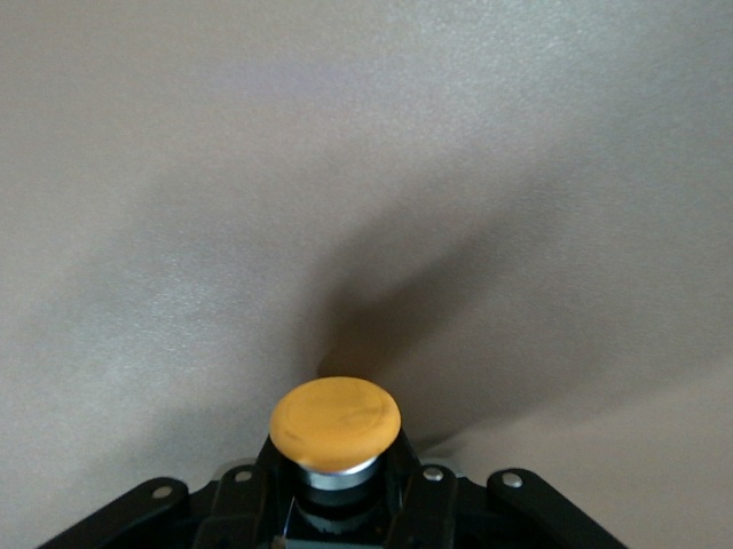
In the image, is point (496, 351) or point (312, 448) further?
point (496, 351)

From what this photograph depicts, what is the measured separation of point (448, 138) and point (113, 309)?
125mm

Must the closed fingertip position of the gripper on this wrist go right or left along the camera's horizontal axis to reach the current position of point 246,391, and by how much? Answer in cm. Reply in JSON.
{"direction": "left", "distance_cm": 3.3}

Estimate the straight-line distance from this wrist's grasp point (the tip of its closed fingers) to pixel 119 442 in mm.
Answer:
85

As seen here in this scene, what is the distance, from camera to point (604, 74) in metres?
0.12

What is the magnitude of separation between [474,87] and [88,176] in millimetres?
121

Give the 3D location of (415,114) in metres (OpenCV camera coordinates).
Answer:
(0.013, -0.046, 0.127)

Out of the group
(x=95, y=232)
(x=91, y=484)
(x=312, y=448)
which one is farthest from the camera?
(x=91, y=484)

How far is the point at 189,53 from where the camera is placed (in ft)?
0.41

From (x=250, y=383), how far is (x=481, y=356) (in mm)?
81

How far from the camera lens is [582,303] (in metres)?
0.14

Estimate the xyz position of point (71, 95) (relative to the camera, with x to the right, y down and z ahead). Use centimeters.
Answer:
(-9.0, -5.5, 13.2)

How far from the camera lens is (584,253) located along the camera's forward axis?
134 mm

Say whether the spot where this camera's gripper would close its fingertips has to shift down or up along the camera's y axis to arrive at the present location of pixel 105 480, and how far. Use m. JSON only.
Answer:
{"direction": "down", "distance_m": 0.022}

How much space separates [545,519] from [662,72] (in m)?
0.12

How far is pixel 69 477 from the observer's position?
17.6 cm

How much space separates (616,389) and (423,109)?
0.11m

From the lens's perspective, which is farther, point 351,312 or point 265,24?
point 351,312

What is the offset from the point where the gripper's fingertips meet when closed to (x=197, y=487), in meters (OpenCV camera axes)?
(-0.056, 0.023, 0.008)

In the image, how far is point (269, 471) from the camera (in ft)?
0.40

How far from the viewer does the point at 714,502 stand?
15.5 centimetres

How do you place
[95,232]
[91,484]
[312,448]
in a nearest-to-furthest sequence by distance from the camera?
1. [312,448]
2. [95,232]
3. [91,484]

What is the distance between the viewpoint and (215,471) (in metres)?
0.16

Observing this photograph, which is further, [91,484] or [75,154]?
[91,484]

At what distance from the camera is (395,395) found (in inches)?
6.02

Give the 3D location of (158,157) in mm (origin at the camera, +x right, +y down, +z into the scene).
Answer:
(-65, -37, 136)

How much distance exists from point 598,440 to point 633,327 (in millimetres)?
43
